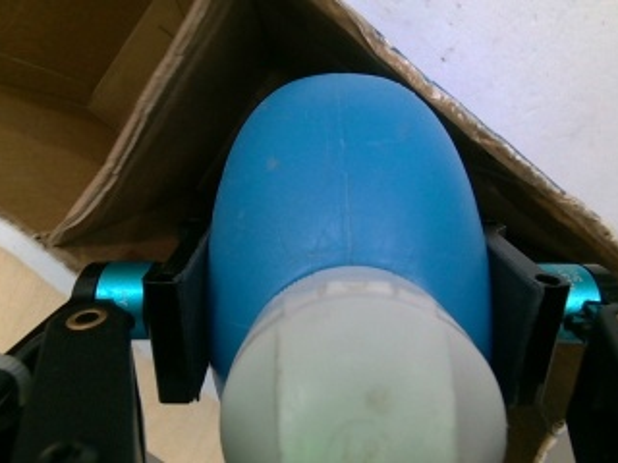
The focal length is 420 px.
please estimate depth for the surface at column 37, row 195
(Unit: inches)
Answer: I'd say 5.3 in.
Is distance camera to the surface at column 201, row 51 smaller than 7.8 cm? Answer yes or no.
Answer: no
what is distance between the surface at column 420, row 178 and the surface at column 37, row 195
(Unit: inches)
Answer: Roughly 4.8 in in a straight line.
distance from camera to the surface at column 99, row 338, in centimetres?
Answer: Depth: 6.6 cm.
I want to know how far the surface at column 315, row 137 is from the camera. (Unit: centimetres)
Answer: I'd say 8.7 cm.
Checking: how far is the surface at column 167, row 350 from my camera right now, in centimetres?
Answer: Estimated at 7.9 cm.
